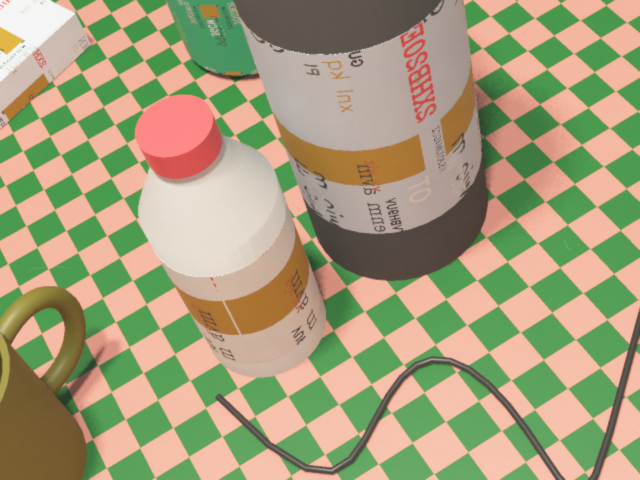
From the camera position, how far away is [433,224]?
0.495 m

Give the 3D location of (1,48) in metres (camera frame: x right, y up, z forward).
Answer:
(-0.183, 0.110, 0.636)

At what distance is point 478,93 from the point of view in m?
0.582

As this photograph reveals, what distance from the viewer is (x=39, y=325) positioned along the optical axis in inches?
21.75

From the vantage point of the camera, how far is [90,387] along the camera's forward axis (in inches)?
20.70

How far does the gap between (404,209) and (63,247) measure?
7.80 inches

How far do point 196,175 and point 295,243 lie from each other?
0.068m

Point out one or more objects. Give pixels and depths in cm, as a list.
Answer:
- bottle (227,240): 42.6 cm

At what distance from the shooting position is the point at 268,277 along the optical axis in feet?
1.487

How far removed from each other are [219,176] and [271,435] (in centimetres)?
13.5

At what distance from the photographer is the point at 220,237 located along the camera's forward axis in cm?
42.5

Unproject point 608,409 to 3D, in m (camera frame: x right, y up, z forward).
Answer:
(0.122, -0.072, 0.468)

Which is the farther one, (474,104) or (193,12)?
(193,12)

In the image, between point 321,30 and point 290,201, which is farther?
point 290,201

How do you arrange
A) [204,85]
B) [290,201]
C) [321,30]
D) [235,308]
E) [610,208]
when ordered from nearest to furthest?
[321,30]
[235,308]
[610,208]
[290,201]
[204,85]

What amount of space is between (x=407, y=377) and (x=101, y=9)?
12.82 inches

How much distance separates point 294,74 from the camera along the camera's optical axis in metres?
0.418

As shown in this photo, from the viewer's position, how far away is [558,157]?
54.8cm
